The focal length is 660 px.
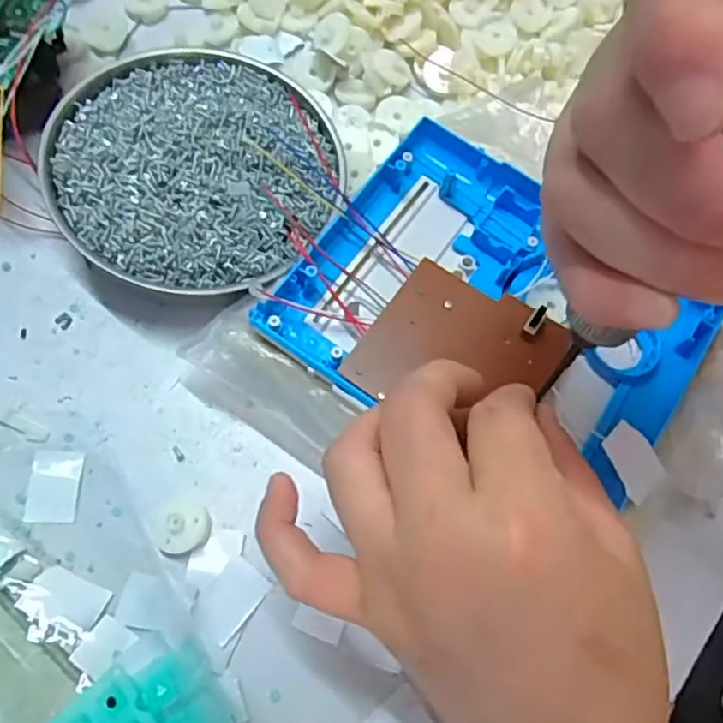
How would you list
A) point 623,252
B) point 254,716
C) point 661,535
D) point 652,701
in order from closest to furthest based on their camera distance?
1. point 623,252
2. point 652,701
3. point 254,716
4. point 661,535

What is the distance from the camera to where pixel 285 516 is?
0.213 metres

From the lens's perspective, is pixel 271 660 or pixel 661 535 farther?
pixel 661 535

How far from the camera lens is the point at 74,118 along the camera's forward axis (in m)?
0.306

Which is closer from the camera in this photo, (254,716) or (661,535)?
(254,716)

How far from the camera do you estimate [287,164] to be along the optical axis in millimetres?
310

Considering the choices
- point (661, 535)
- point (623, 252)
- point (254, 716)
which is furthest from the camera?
point (661, 535)

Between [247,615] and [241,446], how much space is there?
0.228 feet

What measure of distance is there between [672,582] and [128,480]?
0.241 metres

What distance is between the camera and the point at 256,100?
323 mm

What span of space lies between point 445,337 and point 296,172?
0.356ft

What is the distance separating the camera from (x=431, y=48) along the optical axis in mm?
369

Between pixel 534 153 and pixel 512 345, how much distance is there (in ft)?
0.408

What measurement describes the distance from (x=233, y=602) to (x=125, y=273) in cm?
14.5

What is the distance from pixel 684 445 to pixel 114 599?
0.243 meters

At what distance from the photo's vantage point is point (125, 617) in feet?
0.847

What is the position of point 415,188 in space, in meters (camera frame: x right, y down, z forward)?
(0.025, -0.080, 0.305)

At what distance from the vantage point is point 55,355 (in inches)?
11.55

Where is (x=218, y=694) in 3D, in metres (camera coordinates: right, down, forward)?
(-0.055, 0.127, 0.251)

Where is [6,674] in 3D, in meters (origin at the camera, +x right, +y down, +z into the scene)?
(-0.130, 0.115, 0.241)

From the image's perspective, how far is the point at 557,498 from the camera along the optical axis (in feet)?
0.586

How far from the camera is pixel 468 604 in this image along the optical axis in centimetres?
17.9

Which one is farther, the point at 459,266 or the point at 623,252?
the point at 459,266
